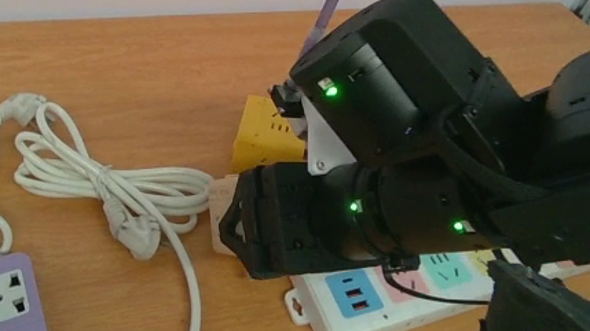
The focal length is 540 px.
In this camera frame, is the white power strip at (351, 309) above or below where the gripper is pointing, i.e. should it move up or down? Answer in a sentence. Move the hand down.
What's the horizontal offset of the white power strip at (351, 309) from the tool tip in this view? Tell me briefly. 9cm to the right, more or less.
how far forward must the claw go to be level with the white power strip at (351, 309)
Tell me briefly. Estimated 21cm.
